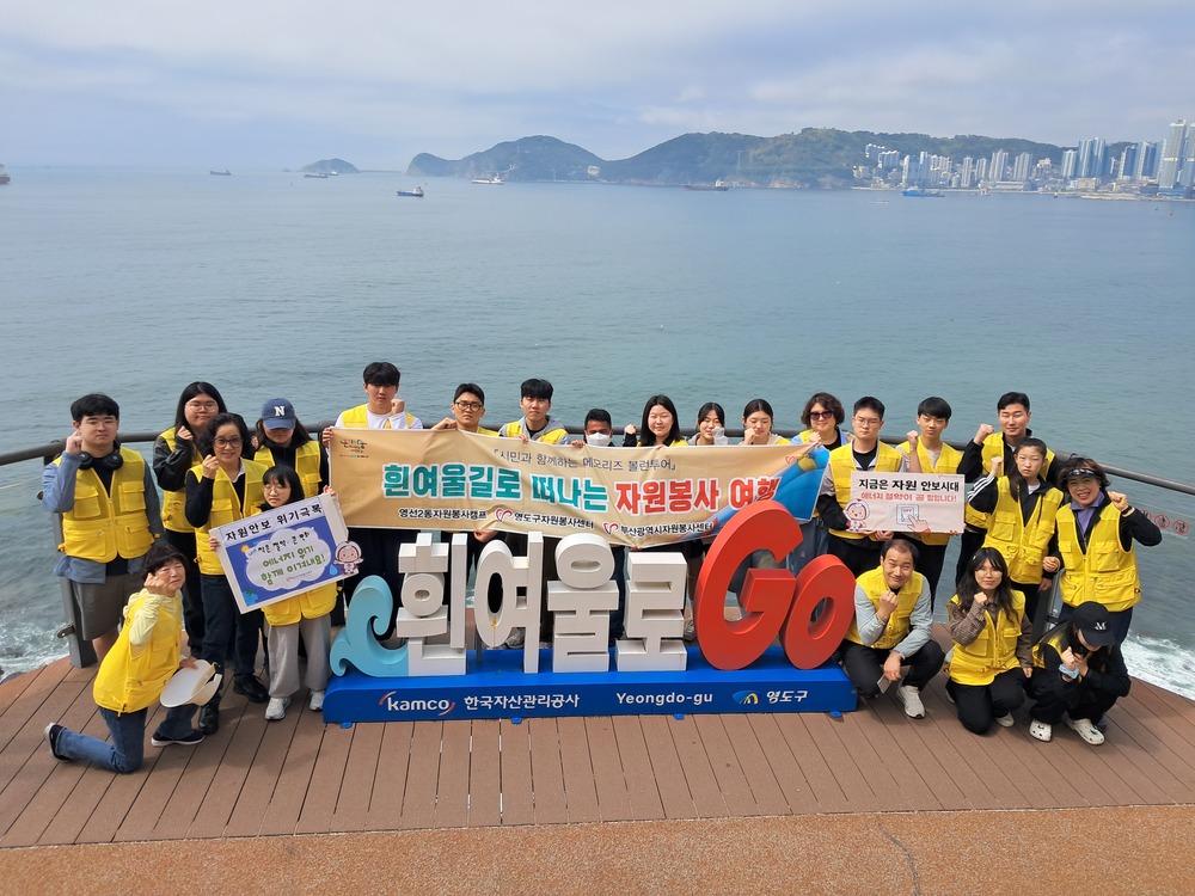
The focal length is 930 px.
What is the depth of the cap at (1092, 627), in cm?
495.0
